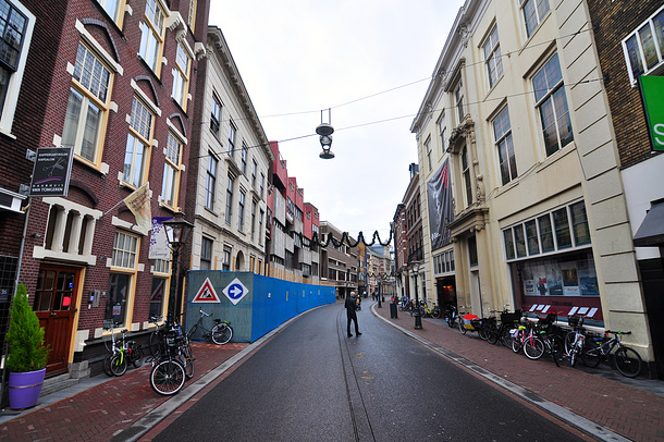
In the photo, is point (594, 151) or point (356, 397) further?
point (594, 151)

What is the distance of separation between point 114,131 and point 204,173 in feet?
20.2

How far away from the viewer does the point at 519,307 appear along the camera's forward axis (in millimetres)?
12247

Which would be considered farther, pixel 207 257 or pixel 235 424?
pixel 207 257

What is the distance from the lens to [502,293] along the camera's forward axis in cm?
1305

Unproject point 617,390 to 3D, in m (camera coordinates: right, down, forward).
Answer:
(5.27, 3.13, 5.96)

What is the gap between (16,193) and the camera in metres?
5.73

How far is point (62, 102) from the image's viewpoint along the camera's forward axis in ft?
22.9

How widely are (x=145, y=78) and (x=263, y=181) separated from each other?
17.0 m

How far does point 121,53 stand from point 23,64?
3635 millimetres

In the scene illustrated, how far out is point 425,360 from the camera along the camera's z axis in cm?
857

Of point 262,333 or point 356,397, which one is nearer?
point 356,397

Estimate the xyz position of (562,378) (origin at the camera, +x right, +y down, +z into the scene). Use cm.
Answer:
(487, 333, 683)

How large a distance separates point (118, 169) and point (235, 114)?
12.1m

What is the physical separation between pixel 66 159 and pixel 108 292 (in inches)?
157

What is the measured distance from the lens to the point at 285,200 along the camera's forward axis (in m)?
36.6

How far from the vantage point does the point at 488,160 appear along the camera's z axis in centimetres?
1439

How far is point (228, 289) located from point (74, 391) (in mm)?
5967

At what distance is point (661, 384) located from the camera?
621cm

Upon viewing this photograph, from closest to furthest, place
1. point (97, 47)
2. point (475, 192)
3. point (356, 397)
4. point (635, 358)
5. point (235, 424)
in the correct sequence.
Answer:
point (235, 424), point (356, 397), point (635, 358), point (97, 47), point (475, 192)

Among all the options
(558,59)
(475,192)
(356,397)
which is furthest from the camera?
(475,192)

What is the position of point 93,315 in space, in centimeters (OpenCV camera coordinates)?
(-569, 225, 767)

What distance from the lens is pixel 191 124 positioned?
14.2 meters
